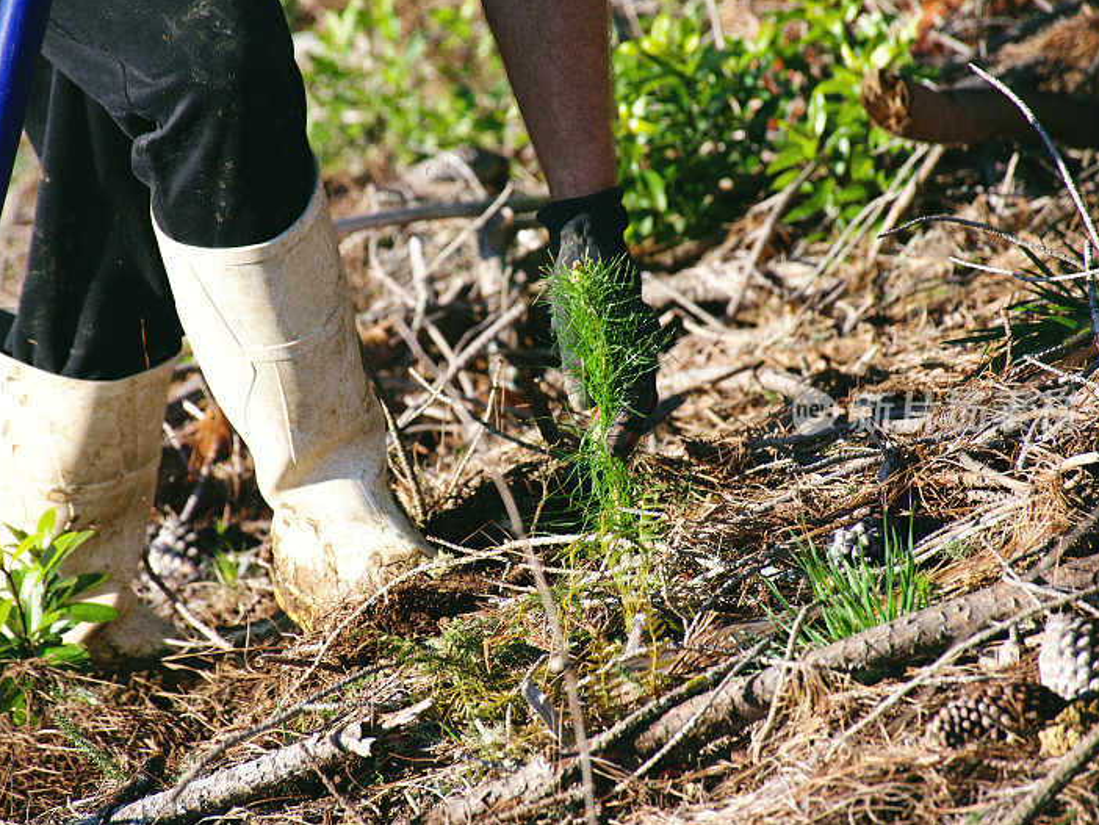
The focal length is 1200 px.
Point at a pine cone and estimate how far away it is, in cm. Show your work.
Position in the image: (994, 714)
Endpoints: (927, 730), (1060, 698)
Size in the image = √((1060 - 927)² + (730 - 698)²) = 137 px
True size ≈ 9.5 cm
Distance from the camera = focal length × true size / size in the image = 1200 × 9.5 / 137 = 83.2 cm
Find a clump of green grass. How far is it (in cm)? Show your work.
Position in the image: (858, 589)
Endpoints: (775, 620), (922, 573)
Size in the image = √((922 - 775)² + (620 - 573)²) = 154 px
True size ≈ 11.7 cm
Distance from the camera = focal length × true size / size in the image = 1200 × 11.7 / 154 = 91.2 cm
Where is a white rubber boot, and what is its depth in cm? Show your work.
Position in the image: (298, 406)
Endpoints: (248, 246), (357, 597)
Size in the image = √((357 - 248)² + (597 - 246)²) = 368 px
True size ≈ 32.4 cm
Distance from the camera = focal length × true size / size in the image = 1200 × 32.4 / 368 = 105.7 cm
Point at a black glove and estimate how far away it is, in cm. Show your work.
Position in the image: (609, 251)
Endpoints: (584, 198), (628, 451)
Size in the image = √((628 - 584)² + (451 - 198)²) = 257 px
True size ≈ 22.7 cm
Distance from the camera = focal length × true size / size in the image = 1200 × 22.7 / 257 = 106.0 cm
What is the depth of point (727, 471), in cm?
109.9
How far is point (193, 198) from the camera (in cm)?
96.8
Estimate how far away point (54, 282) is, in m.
1.123
